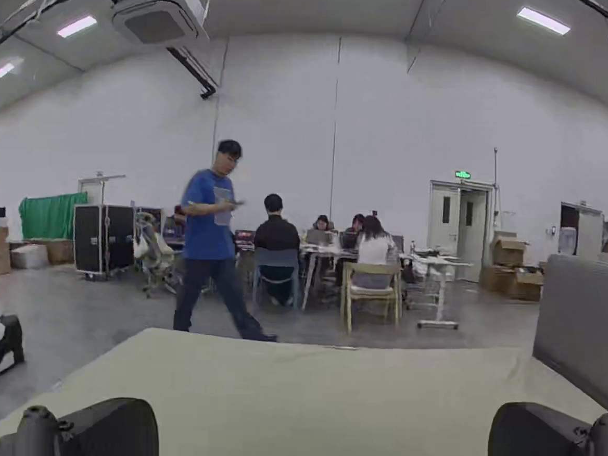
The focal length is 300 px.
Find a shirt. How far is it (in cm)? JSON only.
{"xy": [276, 236], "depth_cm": 305.3}
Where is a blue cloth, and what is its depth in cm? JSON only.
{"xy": [206, 236], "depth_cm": 213.9}
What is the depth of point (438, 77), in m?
5.534
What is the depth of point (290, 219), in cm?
596.8
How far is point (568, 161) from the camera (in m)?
5.701
